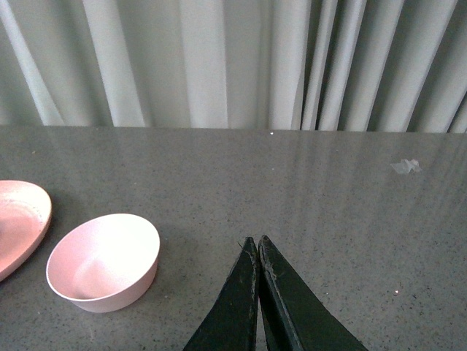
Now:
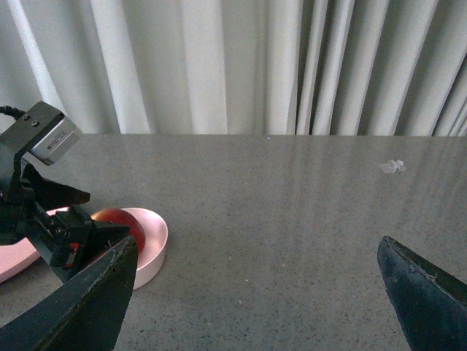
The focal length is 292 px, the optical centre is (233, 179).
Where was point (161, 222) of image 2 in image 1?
[152, 229]
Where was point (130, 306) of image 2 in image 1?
[115, 329]
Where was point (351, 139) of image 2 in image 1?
[361, 135]
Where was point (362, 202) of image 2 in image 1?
[374, 206]
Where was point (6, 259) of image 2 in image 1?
out of view
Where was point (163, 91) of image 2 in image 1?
[159, 82]
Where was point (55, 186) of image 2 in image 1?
moved
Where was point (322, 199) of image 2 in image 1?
[331, 203]
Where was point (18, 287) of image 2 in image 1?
out of view
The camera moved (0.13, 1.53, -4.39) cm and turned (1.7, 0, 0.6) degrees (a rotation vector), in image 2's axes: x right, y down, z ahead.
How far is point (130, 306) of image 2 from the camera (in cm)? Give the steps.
Match in image 1: (115, 329)
Lens distortion: small
Without the rotation = (115, 329) rotated by (-1.7, 0, -0.6) degrees = (115, 341)
Parallax in y = 341 - 306 = 35 px
Pixels from centre = 341 - 179 = 162 px
Depth = (focal length × move down - pixels from centre × move ahead) / parallax = (292 × 1.53 - 162 × (-4.39)) / 35 = (446.76 - (-711.18)) / 35 = 1157.94 / 35 = 33.1 cm
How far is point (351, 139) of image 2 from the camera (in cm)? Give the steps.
Match in image 1: (361, 135)
Lens distortion: small
Without the rotation = (361, 135) rotated by (-1.7, 0, -0.6) degrees = (360, 142)
Parallax in x = 360 - 351 = 9 px, too small to triangulate
Depth by eye ≈ 70.6 cm
